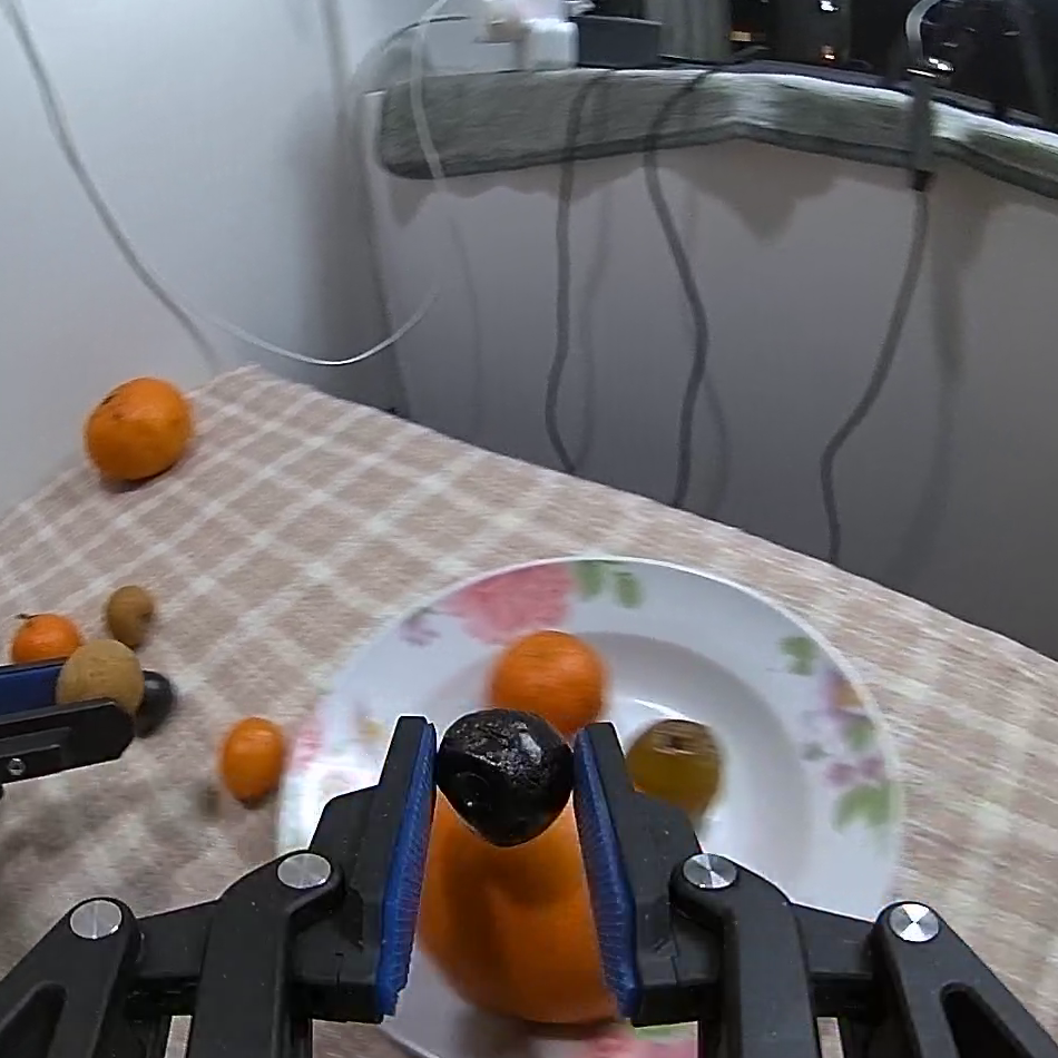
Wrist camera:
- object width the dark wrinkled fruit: 2.4 centimetres
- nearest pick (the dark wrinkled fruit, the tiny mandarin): the dark wrinkled fruit
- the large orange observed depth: 12.5 centimetres
